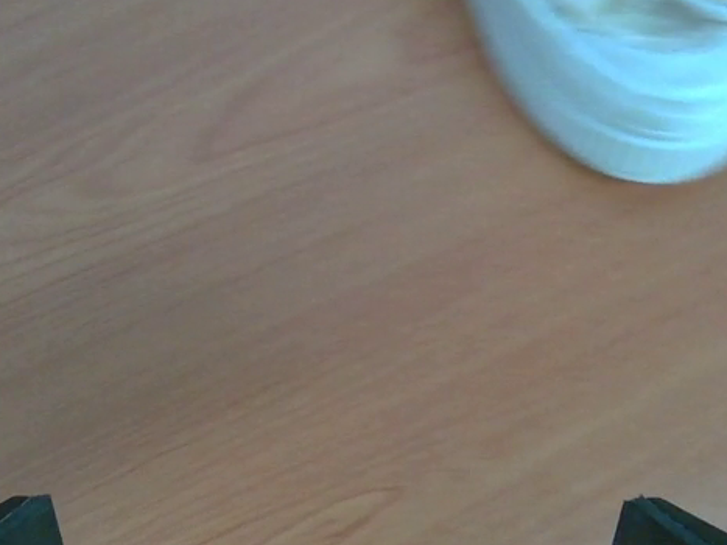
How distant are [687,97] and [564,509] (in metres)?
0.155

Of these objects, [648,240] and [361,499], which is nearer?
[361,499]

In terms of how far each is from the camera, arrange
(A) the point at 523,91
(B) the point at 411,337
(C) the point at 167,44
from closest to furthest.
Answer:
(B) the point at 411,337, (A) the point at 523,91, (C) the point at 167,44

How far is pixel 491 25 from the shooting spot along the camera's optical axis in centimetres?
27.8

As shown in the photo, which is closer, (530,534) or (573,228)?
(530,534)

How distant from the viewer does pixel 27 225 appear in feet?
0.858

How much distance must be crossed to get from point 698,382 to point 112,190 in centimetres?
25.5

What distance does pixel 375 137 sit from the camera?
27.7 centimetres

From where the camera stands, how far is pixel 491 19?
27.6 centimetres

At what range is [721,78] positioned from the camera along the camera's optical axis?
0.227 metres

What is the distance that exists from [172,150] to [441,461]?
178 mm

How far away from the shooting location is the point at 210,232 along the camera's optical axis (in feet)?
0.853

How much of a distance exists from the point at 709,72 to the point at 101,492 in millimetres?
272

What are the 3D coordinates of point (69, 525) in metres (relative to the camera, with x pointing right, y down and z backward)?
(-0.112, 0.096, -0.218)

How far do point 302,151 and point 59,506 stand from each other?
177mm

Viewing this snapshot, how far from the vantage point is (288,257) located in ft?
0.842

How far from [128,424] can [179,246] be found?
0.252 feet

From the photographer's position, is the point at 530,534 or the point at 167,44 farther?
the point at 167,44

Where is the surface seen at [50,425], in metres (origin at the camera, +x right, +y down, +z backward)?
(-0.124, 0.061, -0.231)

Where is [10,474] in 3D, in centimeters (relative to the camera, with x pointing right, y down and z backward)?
(-13.8, 7.8, -22.4)

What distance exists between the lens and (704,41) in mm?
231

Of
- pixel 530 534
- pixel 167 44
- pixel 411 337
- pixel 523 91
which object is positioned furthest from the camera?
pixel 167 44

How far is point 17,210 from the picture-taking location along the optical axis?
26.4 cm
